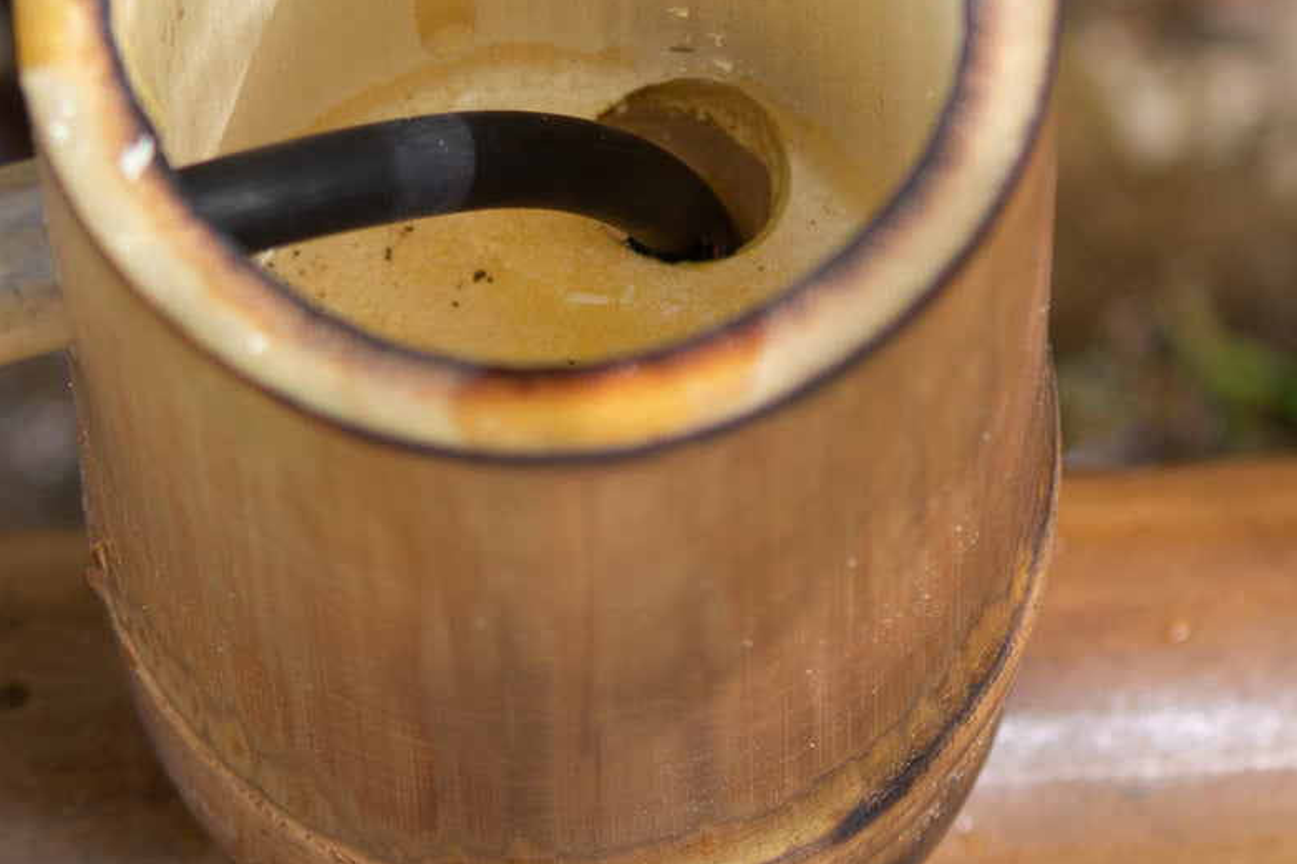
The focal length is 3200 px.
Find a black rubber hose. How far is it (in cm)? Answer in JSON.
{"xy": [460, 183], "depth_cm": 23.0}
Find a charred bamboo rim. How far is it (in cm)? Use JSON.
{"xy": [438, 385], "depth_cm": 19.1}
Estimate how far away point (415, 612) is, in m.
0.202
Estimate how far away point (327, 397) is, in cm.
19.2
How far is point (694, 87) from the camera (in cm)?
25.7
